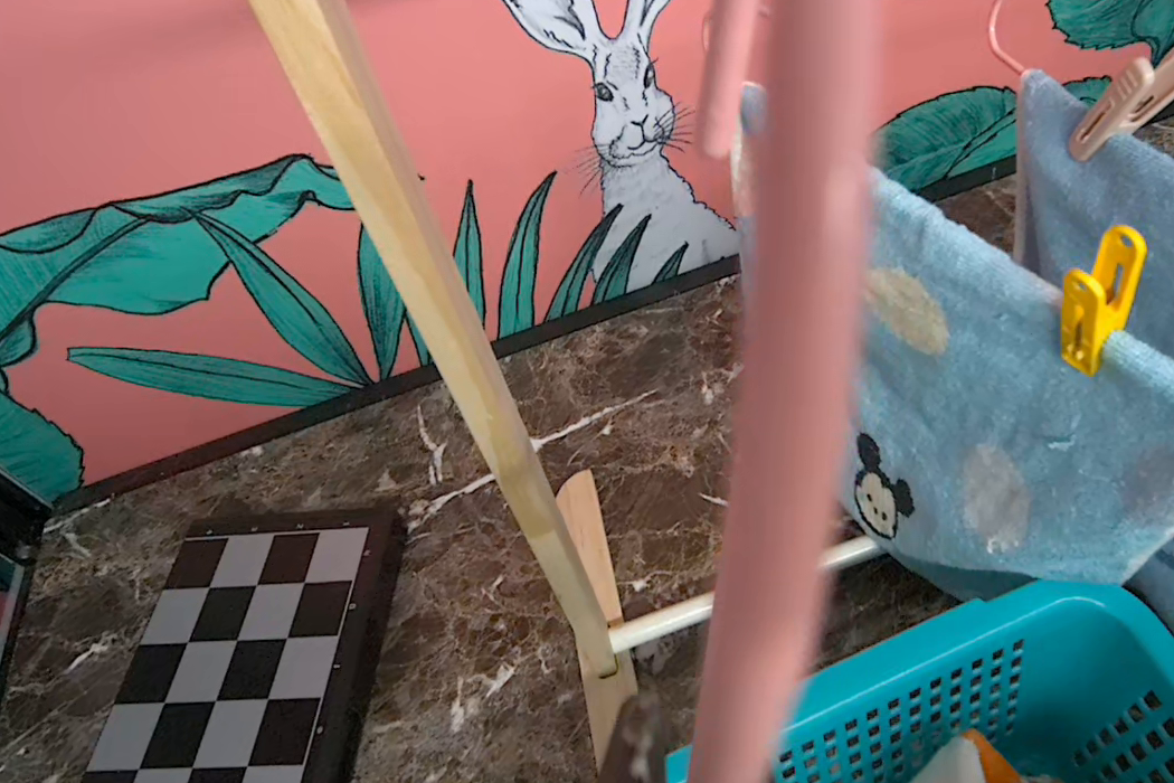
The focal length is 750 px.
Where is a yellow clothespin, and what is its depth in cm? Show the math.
Location: (1100, 302)
Edges: (1074, 367), (1119, 226)
Apparent span = sqrt((1119 - 1074)**2 + (367 - 226)**2) = 148 px
Real span ~ 4.7 cm
Depth = focal length * real span / apparent span = 750 * 4.7 / 148 = 23.8 cm
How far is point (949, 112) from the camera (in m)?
0.655
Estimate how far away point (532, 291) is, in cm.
62.2
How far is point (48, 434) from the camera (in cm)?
55.8
